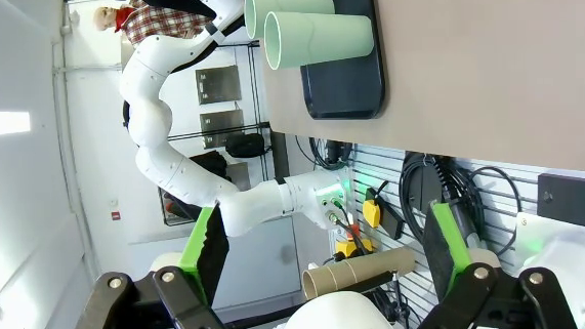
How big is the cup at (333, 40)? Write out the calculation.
Real span ~ 17.1 cm
Endpoints: (264, 40), (373, 40)
Apparent span = 373 - 264 = 109 px
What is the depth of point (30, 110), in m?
2.719
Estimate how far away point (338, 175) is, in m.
1.068
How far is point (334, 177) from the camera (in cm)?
107.4
